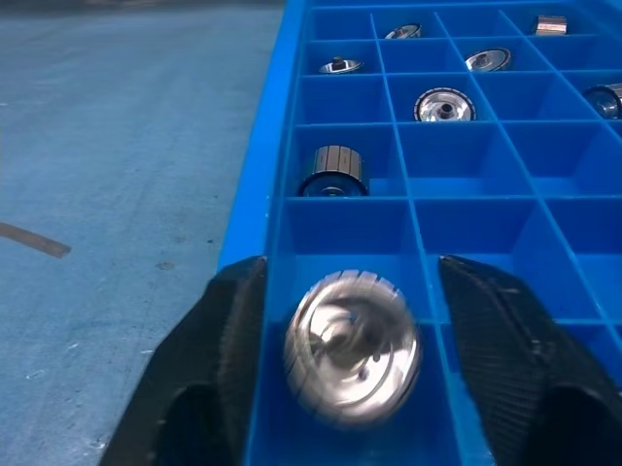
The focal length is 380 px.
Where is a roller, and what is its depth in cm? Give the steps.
Position in the image: (353, 348)
Edges: (321, 415), (388, 281)
Size in pixels = sqrt((388 - 321)^2 + (415 - 281)^2) = 150 px
Real size: about 4.3 cm
Distance = focal length * real size / size in pixels = 380 * 4.3 / 150 = 10.9 cm
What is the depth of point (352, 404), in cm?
10.4
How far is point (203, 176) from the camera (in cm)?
24.0
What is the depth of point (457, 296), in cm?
9.5
